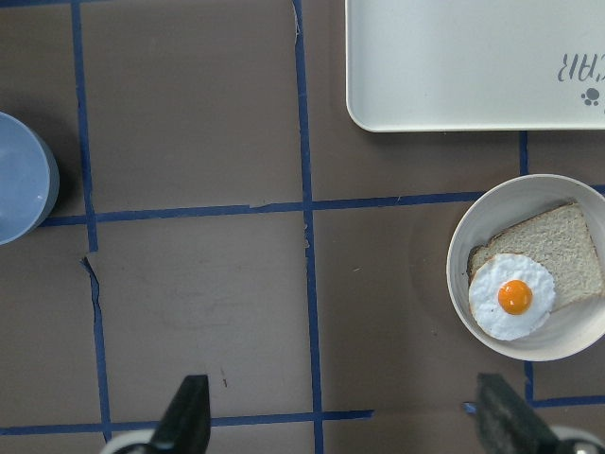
**I'm curious how wide the fried egg is.**
Something like 9.0 cm.

